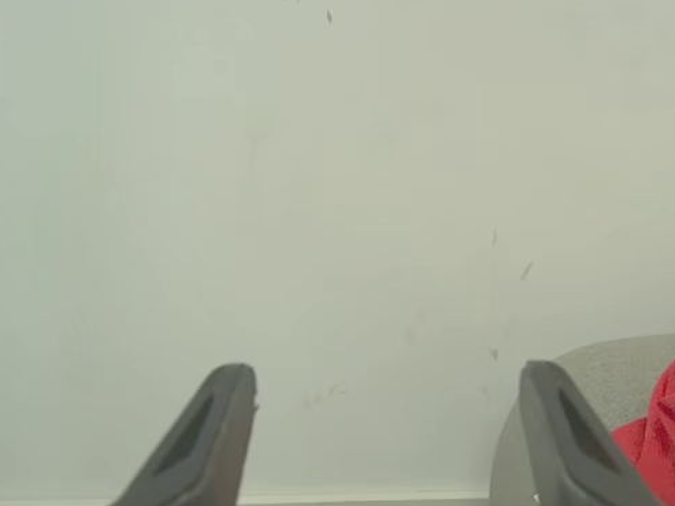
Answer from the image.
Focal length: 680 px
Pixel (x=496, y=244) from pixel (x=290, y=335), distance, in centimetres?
23.5 centimetres

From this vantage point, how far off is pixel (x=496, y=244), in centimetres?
66.2 centimetres

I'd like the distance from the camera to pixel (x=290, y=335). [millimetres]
716 millimetres

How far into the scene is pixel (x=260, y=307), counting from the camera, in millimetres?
712 millimetres

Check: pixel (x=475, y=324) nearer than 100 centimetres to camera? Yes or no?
yes

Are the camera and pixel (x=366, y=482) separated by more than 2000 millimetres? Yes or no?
no

